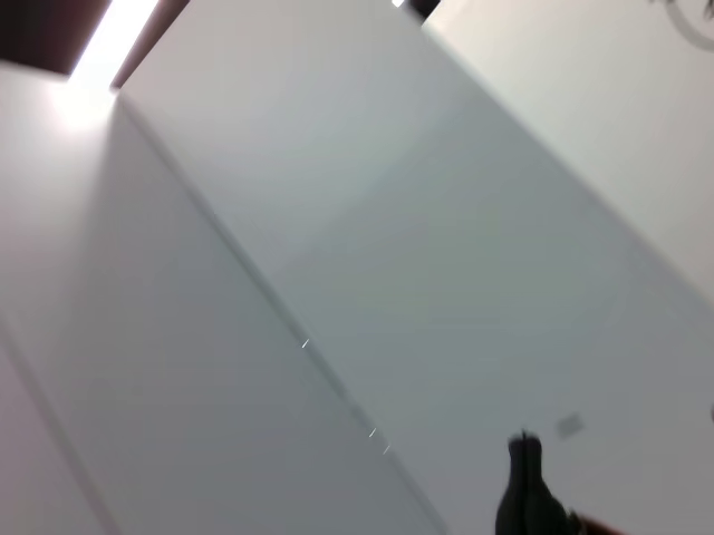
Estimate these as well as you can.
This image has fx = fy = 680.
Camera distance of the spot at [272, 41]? 94.5 cm.
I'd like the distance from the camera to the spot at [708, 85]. 227.8 cm.
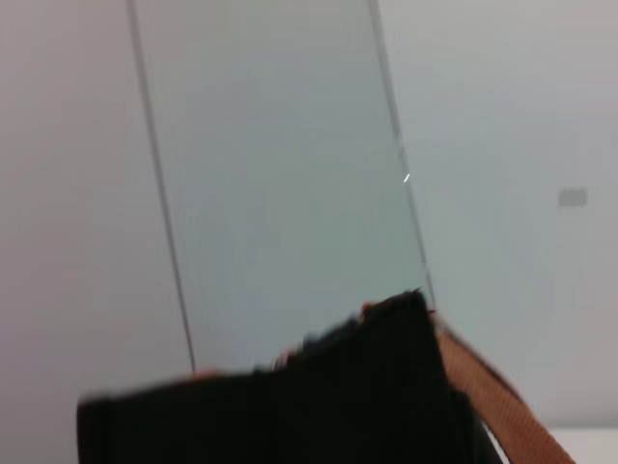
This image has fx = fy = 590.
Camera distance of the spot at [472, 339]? 75.9 cm.
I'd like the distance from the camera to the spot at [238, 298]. 56.2 cm.
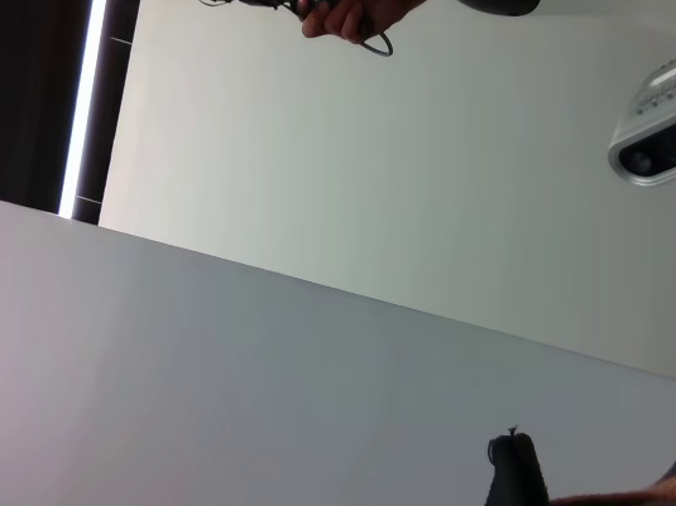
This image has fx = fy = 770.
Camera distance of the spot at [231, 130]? 276.6 cm.
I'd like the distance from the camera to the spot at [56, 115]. 334.7 cm.
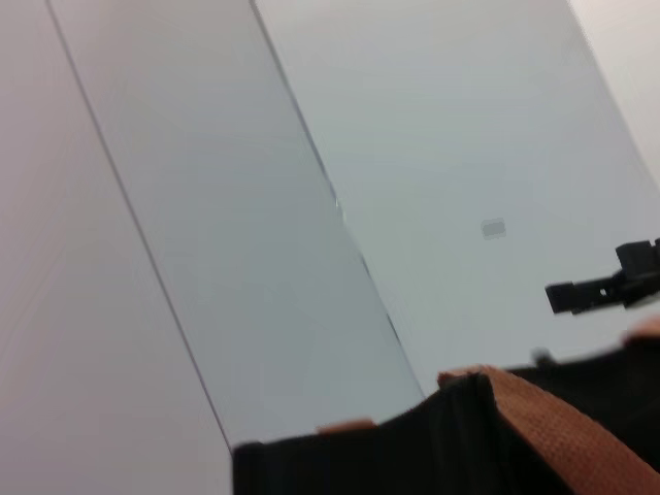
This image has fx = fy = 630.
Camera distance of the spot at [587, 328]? 82.9 cm.
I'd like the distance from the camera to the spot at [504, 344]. 87.0 cm.
